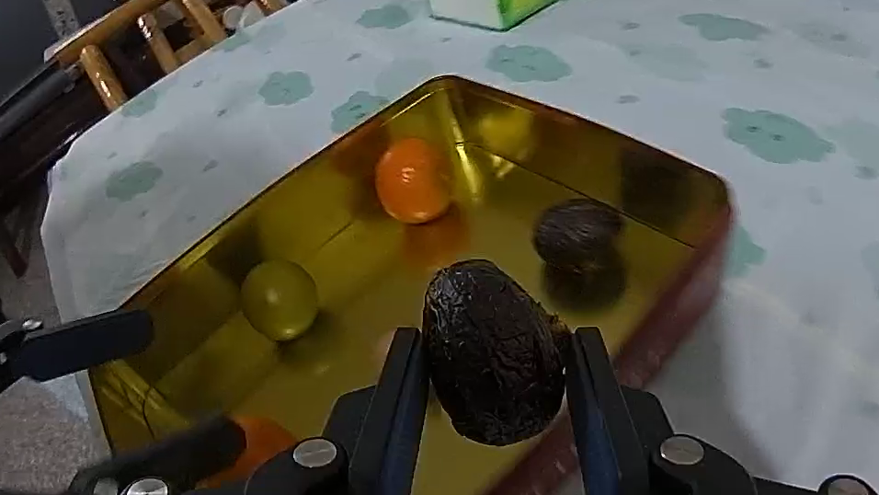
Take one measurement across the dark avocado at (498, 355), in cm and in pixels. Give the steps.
True span ~ 4.0 cm
Edge pixels: (480, 258), (516, 444)
Apparent span = sqrt((516 - 480)**2 + (444 - 258)**2) = 189 px
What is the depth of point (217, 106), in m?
0.450
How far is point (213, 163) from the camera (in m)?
0.378
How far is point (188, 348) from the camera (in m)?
0.248
